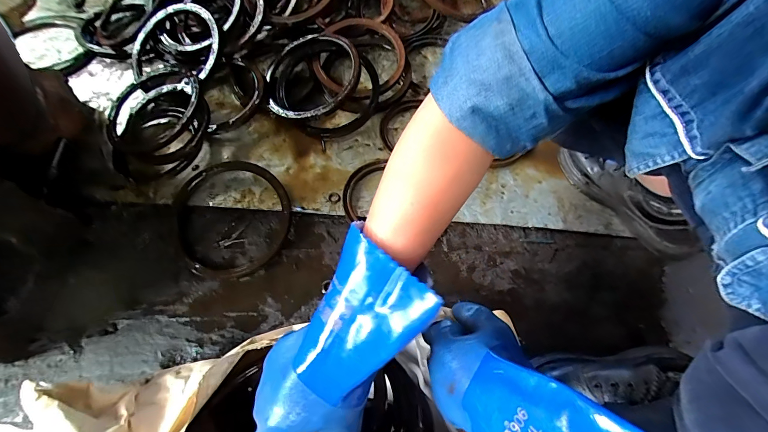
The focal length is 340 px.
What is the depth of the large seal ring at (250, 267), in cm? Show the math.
Edge pixels: (173, 210), (291, 210)
Actual span ≈ 20.1 cm
Apparent span = 291 - 173 = 118 px
Distance = focal length * actual span / apparent span = 340 * 20.1 / 118 = 57.9 cm
